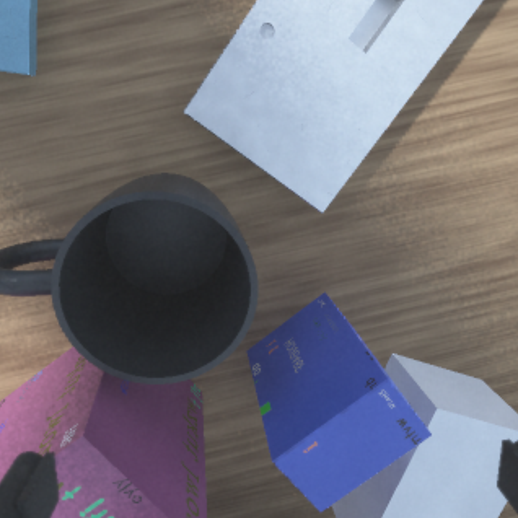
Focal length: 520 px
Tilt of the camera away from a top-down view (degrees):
18°
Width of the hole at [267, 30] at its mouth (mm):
7 mm
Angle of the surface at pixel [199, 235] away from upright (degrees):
90°
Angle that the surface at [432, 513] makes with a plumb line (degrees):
90°
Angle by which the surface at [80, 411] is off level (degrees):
90°
